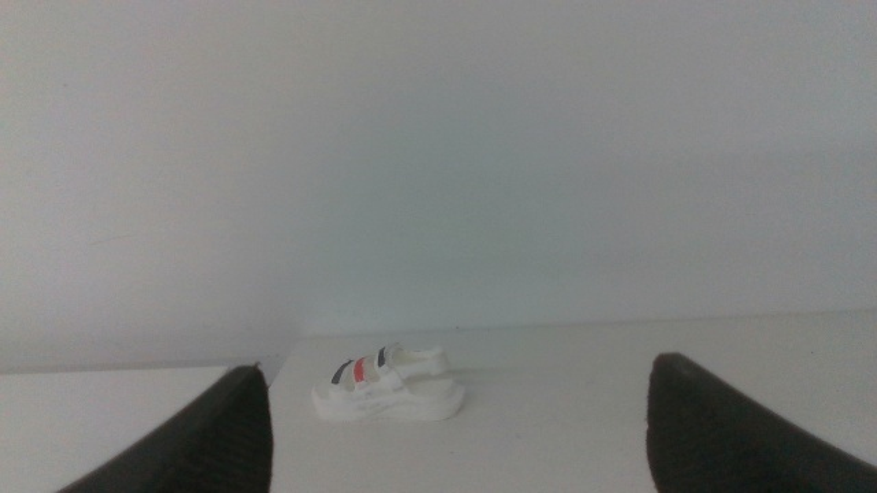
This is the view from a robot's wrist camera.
The shoe at x=387, y=384 is to the right of the end effector, true?
[a] Yes [b] No
[b]
In the approach direction, what's the distance between the fingertips and the shoe at x=387, y=384?
[a] 32.4 centimetres [b] 22.7 centimetres
[a]
